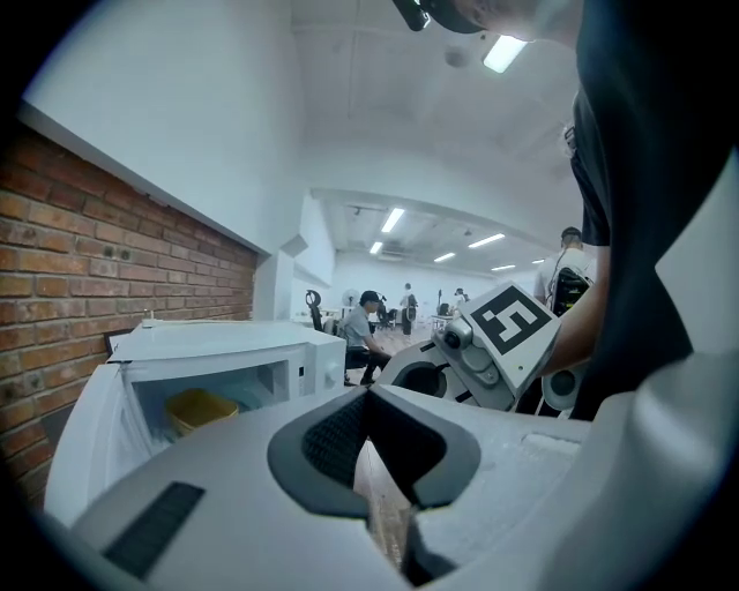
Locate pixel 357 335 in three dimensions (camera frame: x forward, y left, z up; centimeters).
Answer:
(179.4, 12.8, -41.8)

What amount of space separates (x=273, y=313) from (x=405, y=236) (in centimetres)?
411.2

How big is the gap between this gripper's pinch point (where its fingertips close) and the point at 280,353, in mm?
281

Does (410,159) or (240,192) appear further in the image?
(410,159)

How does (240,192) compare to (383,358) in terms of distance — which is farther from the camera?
(383,358)

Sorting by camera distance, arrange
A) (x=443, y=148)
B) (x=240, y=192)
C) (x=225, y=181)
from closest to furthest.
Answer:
(x=225, y=181) < (x=240, y=192) < (x=443, y=148)

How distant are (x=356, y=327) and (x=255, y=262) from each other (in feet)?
3.723

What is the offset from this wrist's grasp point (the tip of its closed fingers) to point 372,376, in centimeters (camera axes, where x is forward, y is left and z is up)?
(210.9, -3.0, -104.5)

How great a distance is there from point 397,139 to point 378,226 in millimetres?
2624

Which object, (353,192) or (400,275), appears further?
(400,275)

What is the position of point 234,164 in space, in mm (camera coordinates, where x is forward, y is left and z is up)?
(646, 707, 692)

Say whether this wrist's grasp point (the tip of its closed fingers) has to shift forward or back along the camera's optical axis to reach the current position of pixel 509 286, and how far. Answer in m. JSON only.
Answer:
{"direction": "forward", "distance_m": 0.031}

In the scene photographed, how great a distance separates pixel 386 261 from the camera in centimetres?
525.7

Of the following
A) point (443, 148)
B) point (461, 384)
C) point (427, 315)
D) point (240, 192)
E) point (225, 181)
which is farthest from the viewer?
point (427, 315)

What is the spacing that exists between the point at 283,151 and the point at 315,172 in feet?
1.372

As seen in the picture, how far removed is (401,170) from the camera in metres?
1.657

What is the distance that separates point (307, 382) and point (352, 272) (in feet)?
15.829

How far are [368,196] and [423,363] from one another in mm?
1890

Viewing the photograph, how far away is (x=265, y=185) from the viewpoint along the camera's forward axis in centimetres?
101.5

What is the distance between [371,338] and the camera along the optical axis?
1831mm

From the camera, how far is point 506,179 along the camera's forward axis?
1897 millimetres

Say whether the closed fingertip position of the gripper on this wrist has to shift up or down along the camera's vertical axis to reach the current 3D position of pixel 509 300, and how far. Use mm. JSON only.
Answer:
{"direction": "up", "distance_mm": 49}

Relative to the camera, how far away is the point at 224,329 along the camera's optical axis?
1.153 feet

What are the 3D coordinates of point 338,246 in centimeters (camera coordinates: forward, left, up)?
(502.4, 91.1, 146.9)

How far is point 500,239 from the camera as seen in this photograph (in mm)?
3784

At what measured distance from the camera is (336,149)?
1543mm

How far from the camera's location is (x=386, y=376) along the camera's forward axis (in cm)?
17.0
